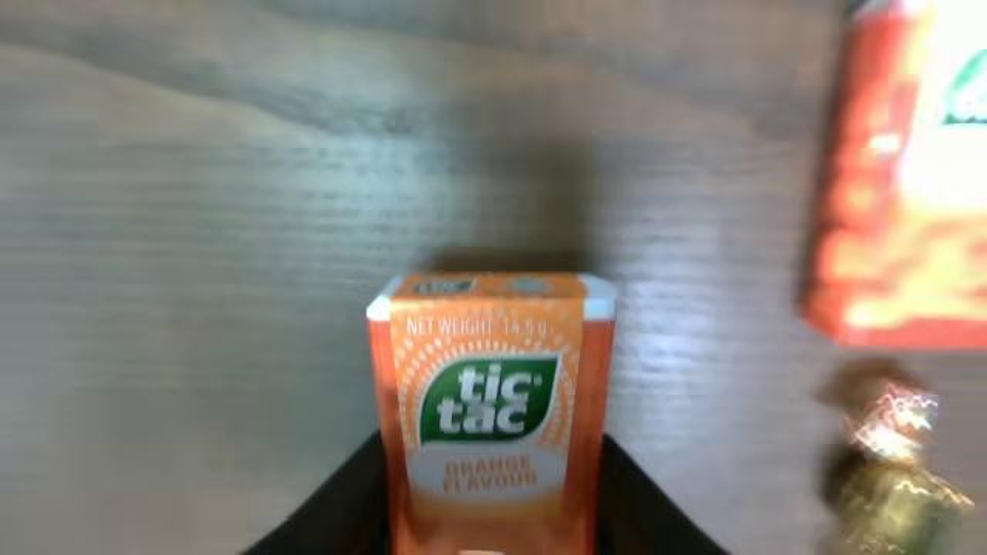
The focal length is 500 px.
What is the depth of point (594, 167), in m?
0.10
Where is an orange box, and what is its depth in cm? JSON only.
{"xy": [491, 341], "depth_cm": 7.4}
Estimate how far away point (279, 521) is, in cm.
12.5
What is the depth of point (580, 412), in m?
0.08
